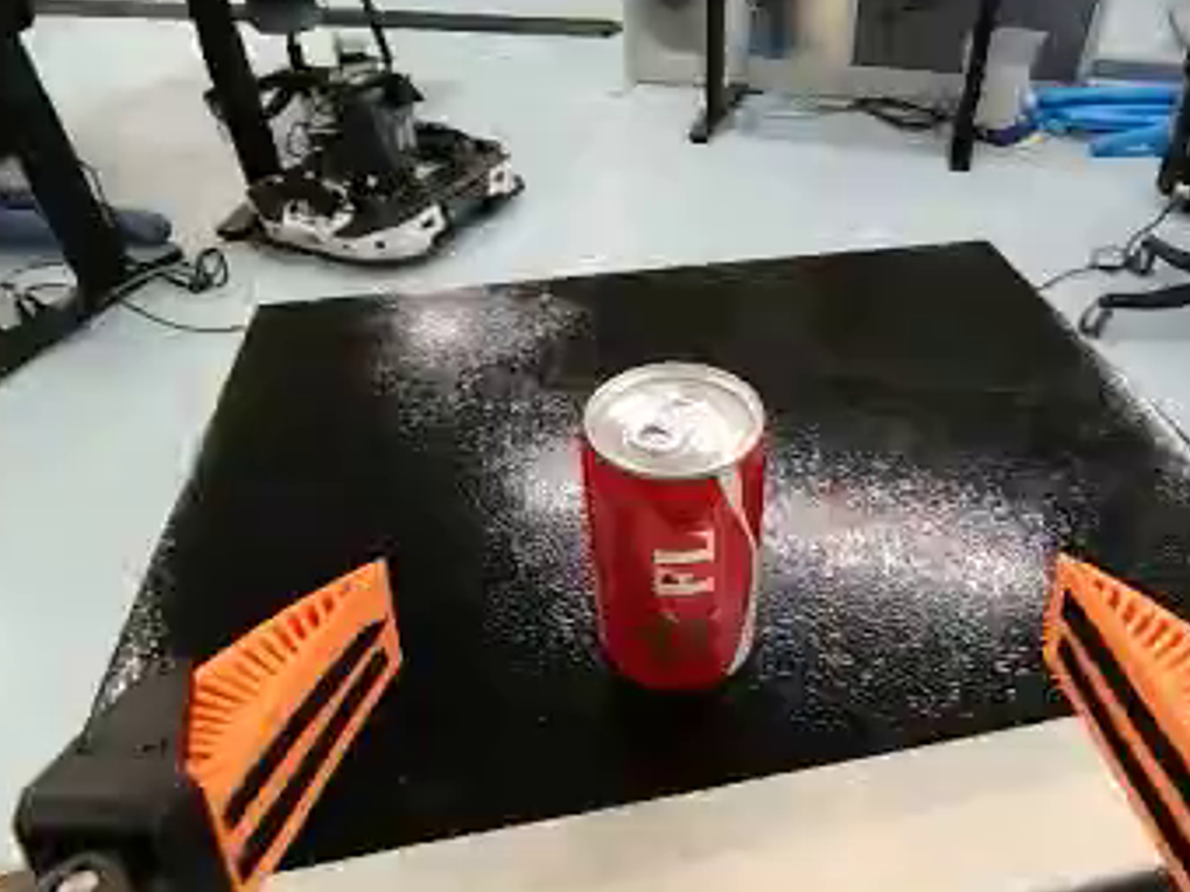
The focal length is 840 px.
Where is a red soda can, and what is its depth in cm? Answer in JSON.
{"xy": [673, 428], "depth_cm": 25.2}
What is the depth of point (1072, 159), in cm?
282.1
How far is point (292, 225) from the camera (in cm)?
211.1
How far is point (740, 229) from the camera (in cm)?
237.0
